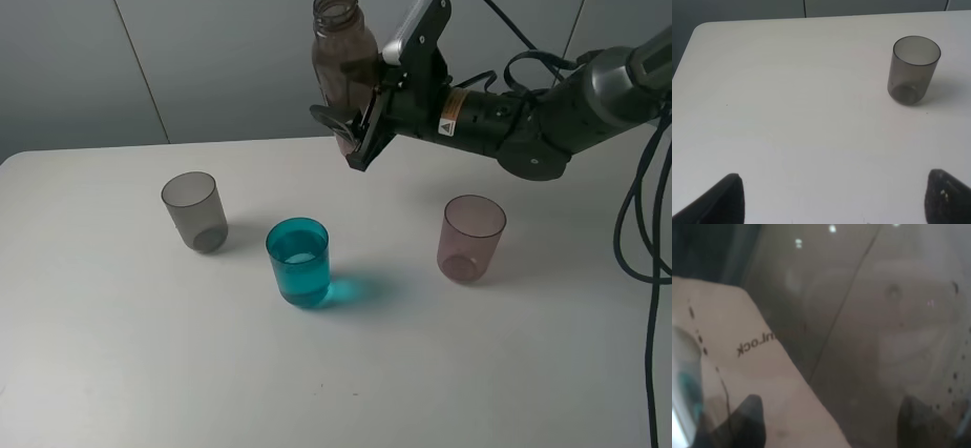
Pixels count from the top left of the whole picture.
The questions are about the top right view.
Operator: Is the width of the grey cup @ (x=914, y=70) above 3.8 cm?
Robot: Yes
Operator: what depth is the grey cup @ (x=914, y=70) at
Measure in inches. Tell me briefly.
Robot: From where the picture was taken, the grey cup @ (x=914, y=70) is about 15.3 in away.
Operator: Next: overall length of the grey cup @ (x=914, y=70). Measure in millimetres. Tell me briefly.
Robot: Along its longest axis, the grey cup @ (x=914, y=70) measures 125 mm.
